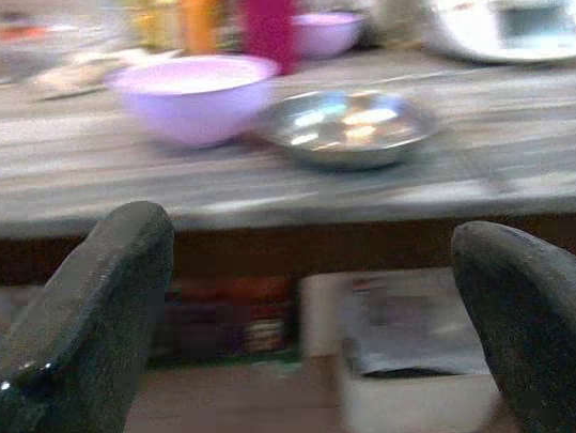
Who's farther from the camera here, pixel x=480, y=180 or pixel x=113, y=237?
=> Pixel x=480, y=180.
Find the depth of pixel x=45, y=232. Give it in cm. A rough figure will do.
=> ~32 centimetres.
Depth estimate for pixel x=542, y=186, please. Give it in cm. A rough figure will do.
=> ~33 centimetres.
Tell me the distance from the camera to pixel x=342, y=293. Give it in cm. A rough figure will do.
=> ~91 centimetres.
Which one is farther, camera-wise: pixel x=259, y=121 or pixel x=373, y=39?
=> Pixel x=373, y=39.
